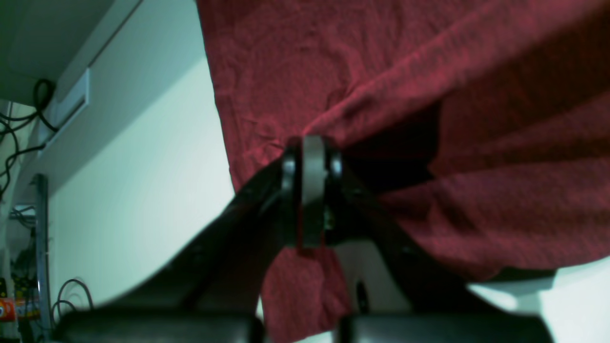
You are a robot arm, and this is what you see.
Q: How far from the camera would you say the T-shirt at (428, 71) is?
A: around 138 millimetres
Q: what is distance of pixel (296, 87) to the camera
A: around 198 millimetres
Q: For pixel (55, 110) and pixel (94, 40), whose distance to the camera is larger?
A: pixel (55, 110)
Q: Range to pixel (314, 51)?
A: around 194 millimetres
